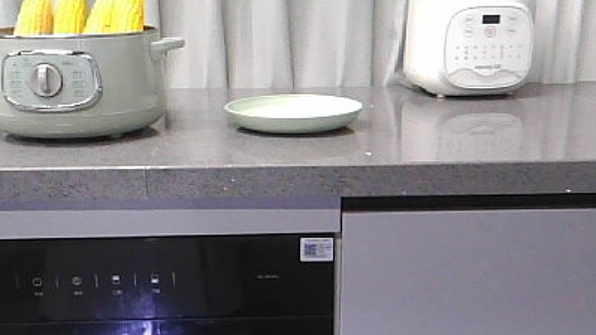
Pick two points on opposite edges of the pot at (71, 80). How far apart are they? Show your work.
True span: about 12.7 cm
Edge pixels: (71, 35), (72, 139)
Apparent span = sqrt((72 - 71)^2 + (139 - 35)^2) = 104 px
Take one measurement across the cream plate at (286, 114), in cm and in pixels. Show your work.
True span: about 18.4 cm
Edge pixels: (229, 114), (357, 114)
Apparent span = 357 - 229 = 128 px
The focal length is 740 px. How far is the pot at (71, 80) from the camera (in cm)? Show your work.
Distance from the camera = focal length * true span / apparent span = 740 * 12.7 / 104 = 90.4 cm
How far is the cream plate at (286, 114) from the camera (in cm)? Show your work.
Distance from the camera = focal length * true span / apparent span = 740 * 18.4 / 128 = 106.4 cm
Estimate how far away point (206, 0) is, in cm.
138.8
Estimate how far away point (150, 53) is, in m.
0.98
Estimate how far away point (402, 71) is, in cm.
139.6
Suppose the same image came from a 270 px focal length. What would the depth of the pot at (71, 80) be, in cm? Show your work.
Distance from the camera = focal length * true span / apparent span = 270 * 12.7 / 104 = 33.0 cm
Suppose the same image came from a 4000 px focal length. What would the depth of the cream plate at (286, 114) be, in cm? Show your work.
Distance from the camera = focal length * true span / apparent span = 4000 * 18.4 / 128 = 575.0 cm
